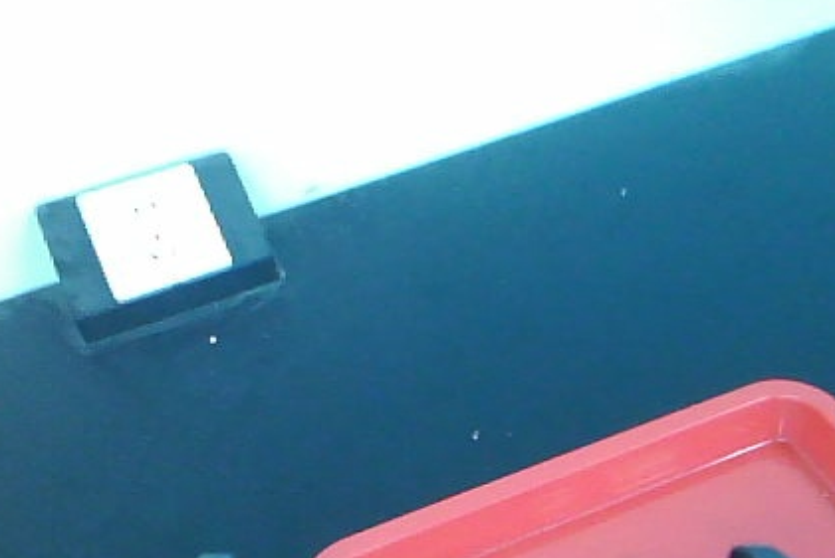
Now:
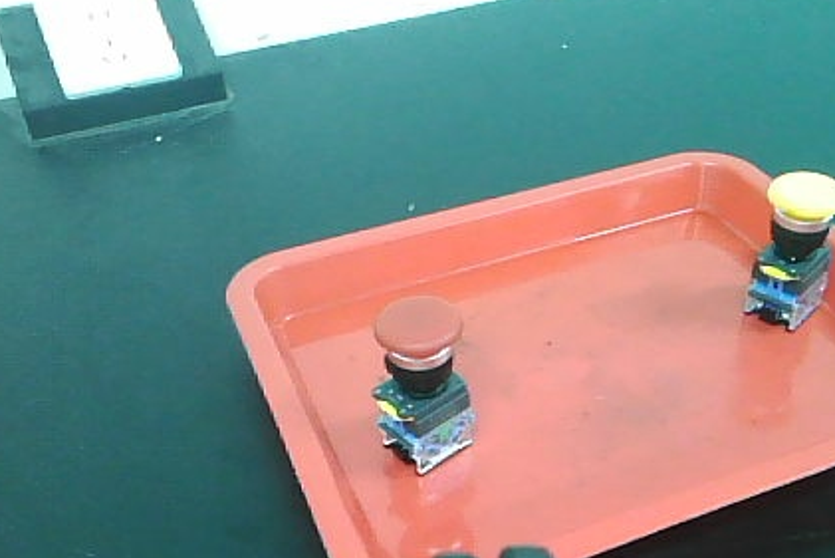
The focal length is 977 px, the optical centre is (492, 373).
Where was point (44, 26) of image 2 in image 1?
[89, 223]
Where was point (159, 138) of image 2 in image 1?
[213, 338]
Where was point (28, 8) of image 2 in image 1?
[71, 204]
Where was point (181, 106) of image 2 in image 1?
[233, 292]
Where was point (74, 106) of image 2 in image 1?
[125, 309]
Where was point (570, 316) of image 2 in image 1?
out of view
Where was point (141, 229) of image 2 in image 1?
[203, 472]
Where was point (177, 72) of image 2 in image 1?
[227, 263]
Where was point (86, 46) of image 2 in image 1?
[134, 244]
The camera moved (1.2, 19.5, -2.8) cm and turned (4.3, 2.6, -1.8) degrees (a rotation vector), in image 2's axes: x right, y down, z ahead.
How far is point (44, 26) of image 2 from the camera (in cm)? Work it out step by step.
Match in image 1: (89, 223)
Lens distortion: small
Corrected for the turn = (89, 223) rotated by (-4.3, -2.6, 1.8) degrees = (44, 282)
Parallax in y = 282 - 26 = 256 px
Pixels from centre = 282 - 373 = -91 px
Depth = (focal length * move down - pixels from centre * move ahead) / parallax = (977 * 19.5 - (-91) * (-2.8)) / 256 = (19051.5 - 254.8) / 256 = 18796.7 / 256 = 73.4 cm
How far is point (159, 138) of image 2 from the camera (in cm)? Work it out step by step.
Match in image 1: (213, 338)
Lens distortion: small
Corrected for the turn = (213, 338) rotated by (-4.3, -2.6, 1.8) degrees = (165, 402)
Parallax in y = 402 - 138 = 264 px
Pixels from centre = 402 - 373 = 29 px
Depth = (focal length * move down - pixels from centre * move ahead) / parallax = (977 * 19.5 - 29 * (-2.8)) / 264 = (19051.5 - (-81.2)) / 264 = 19132.7 / 264 = 72.5 cm
